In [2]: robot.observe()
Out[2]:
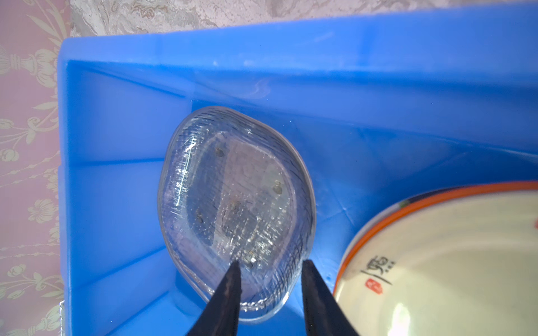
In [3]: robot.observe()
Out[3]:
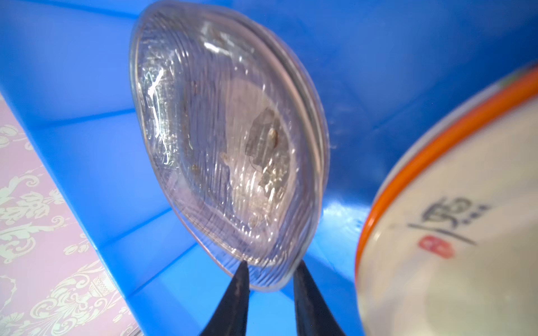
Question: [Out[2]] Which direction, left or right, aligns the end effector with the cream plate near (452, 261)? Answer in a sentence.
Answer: To line up with the cream plate near (452, 261), the gripper must shift right.

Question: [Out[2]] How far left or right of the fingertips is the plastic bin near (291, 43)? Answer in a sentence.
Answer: The side offset from the fingertips to the plastic bin near (291, 43) works out to 0.5 centimeters to the right.

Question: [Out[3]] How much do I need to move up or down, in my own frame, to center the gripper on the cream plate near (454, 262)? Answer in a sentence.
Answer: Aligning the fingers with the cream plate near (454, 262), as seen in the wrist camera, takes a vertical move of 3.8 centimeters up.

